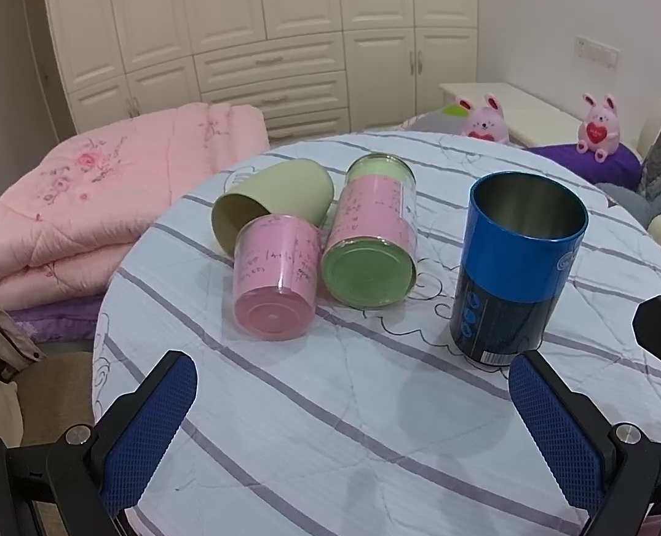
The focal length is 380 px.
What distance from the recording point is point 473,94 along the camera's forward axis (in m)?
1.480

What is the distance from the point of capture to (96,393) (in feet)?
0.774

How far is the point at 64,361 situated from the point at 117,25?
176.5cm

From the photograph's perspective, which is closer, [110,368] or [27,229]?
[110,368]

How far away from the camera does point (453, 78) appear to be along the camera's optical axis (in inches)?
76.25

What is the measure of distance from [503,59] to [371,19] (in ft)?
2.387

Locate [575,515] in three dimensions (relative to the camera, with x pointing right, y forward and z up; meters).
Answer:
(0.127, 0.137, -0.135)

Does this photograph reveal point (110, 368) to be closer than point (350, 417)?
No

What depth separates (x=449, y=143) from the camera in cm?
49.0

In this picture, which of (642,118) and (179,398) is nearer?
(179,398)

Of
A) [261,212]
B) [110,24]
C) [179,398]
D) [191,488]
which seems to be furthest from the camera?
[110,24]

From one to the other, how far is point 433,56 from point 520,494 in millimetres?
2181

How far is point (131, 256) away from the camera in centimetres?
36.6

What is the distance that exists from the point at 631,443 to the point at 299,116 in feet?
6.953

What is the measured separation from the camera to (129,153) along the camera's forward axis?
1.053 m

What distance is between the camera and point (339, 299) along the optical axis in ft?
0.923

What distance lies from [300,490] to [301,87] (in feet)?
6.616

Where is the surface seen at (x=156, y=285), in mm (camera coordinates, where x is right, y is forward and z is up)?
(-159, 322, -17)

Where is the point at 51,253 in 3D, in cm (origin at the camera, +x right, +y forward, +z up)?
(-69.4, 75.5, 2.3)

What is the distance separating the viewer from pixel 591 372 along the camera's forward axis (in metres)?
0.205

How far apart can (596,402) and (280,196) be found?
0.275m

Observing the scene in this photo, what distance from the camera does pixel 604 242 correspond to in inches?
11.81

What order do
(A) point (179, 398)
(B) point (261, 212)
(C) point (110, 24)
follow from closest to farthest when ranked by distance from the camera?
(A) point (179, 398) → (B) point (261, 212) → (C) point (110, 24)
